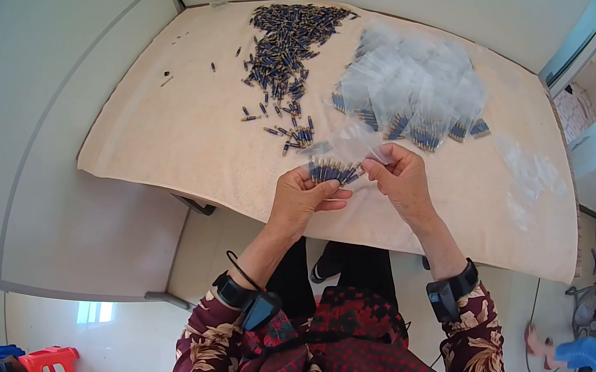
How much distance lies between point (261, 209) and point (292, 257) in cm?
25.8

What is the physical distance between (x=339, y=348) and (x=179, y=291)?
3.361 feet

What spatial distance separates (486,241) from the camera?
354 mm

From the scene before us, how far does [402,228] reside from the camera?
1.256 ft

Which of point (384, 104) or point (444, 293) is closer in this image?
point (444, 293)

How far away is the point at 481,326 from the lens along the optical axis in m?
0.247

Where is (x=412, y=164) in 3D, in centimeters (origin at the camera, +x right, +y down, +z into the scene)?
(14.8, -2.9, 30.2)

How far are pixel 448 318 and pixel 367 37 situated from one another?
0.625 meters

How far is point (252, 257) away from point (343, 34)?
23.18 inches

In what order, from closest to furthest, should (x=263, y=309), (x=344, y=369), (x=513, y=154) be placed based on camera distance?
(x=344, y=369)
(x=263, y=309)
(x=513, y=154)

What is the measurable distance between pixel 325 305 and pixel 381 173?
0.343 metres

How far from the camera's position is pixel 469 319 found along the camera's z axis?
0.261m

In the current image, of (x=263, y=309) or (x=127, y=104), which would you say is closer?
(x=263, y=309)

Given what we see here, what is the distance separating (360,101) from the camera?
46.0 centimetres

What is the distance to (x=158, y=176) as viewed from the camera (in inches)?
17.75

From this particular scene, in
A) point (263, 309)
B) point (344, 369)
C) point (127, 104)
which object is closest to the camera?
point (344, 369)

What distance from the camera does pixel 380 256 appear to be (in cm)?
65.4

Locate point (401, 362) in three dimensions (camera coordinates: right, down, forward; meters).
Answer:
(0.137, 0.243, 0.260)

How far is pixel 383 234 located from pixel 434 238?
0.340ft

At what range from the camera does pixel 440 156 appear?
423mm

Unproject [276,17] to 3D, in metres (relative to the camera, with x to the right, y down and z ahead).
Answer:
(-0.070, -0.483, 0.602)

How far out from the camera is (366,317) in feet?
1.526

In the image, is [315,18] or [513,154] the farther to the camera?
[315,18]
